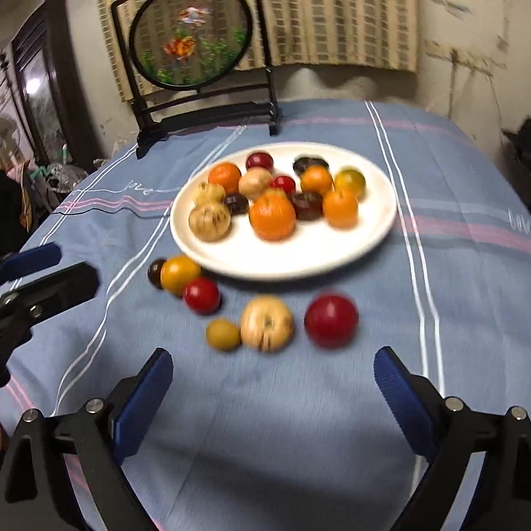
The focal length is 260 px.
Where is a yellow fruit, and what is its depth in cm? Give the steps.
Pixel: (177, 271)
Opposite edges: (163, 289), (191, 259)
Apparent size = √((191 − 163)² + (289 − 259)²) = 41 px
Actual size ≈ 3.8 cm
Depth = focal length × actual size ÷ apparent size = 260 × 3.8 ÷ 41 = 24.1 cm
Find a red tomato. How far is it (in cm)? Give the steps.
Pixel: (201, 293)
Opposite edges: (192, 280), (213, 312)
Apparent size = √((213 − 192)² + (312 − 280)²) = 38 px
Actual size ≈ 3.2 cm
Depth = focal length × actual size ÷ apparent size = 260 × 3.2 ÷ 38 = 21.9 cm
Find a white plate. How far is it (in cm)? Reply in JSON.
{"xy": [317, 248], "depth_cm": 25.1}
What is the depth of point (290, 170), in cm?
34.7
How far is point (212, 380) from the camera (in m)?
0.184
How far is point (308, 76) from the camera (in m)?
0.881
